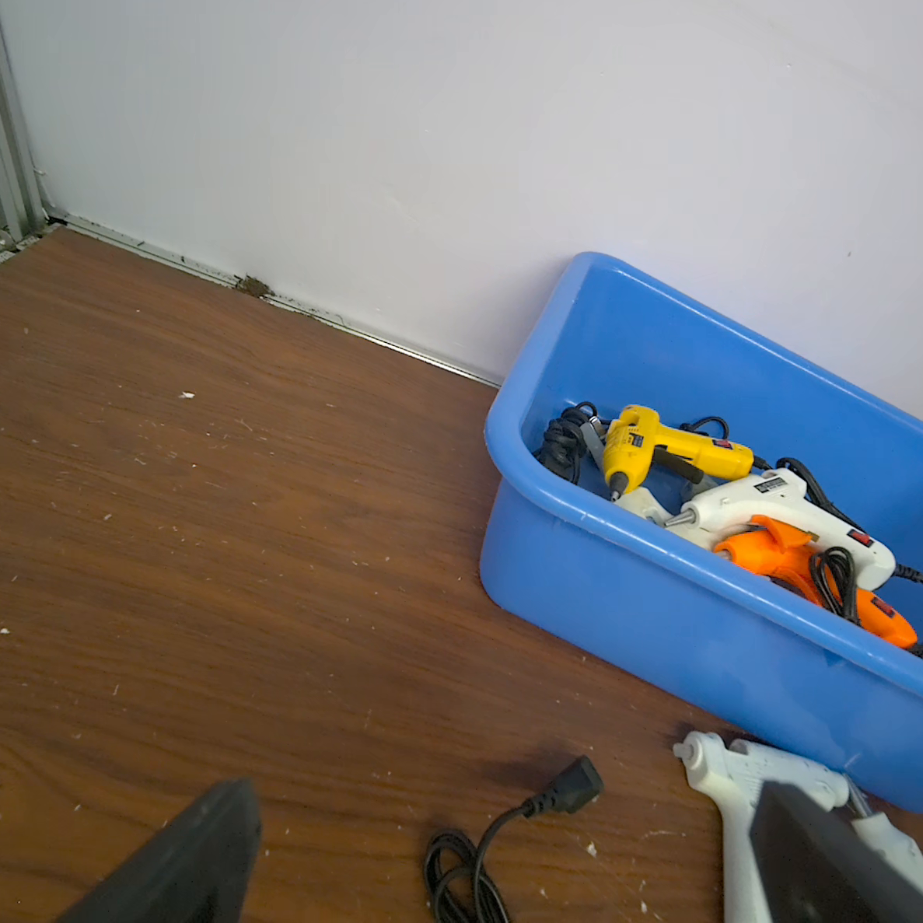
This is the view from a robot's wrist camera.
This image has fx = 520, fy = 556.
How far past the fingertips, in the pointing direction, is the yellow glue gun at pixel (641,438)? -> Looks like 30.3 centimeters.
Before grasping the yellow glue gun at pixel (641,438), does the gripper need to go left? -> no
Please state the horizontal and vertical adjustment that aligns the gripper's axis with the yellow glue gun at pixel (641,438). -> You'd move 11.0 centimeters right and 5.6 centimeters down.
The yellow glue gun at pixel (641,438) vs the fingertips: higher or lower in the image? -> The yellow glue gun at pixel (641,438) is higher in the image.
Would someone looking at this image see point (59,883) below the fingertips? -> Yes.
